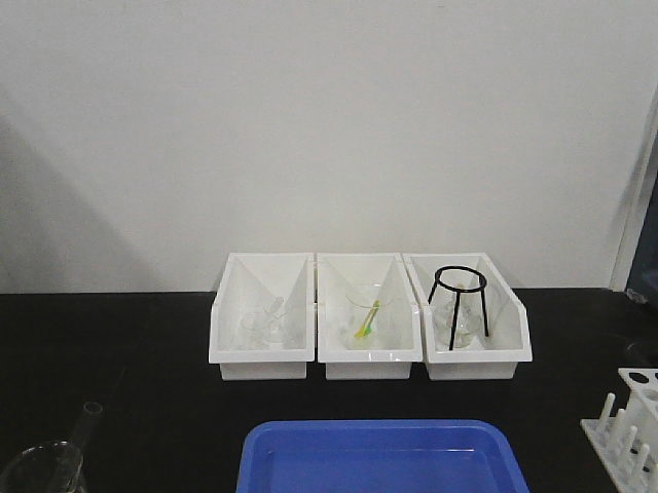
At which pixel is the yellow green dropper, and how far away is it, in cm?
(365, 331), 85.6 cm
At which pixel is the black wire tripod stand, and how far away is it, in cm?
(438, 283), 92.5 cm
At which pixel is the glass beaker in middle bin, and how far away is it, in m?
(364, 306), 0.938 m
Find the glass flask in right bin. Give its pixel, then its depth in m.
(466, 316), 0.848 m
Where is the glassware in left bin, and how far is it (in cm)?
(257, 330), 87.8 cm
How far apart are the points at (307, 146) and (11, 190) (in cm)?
54.4
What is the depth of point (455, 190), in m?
0.94
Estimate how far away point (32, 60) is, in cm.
83.1
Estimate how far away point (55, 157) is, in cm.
90.0
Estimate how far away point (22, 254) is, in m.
0.97
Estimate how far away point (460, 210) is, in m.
0.96
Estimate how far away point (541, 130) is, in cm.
90.9
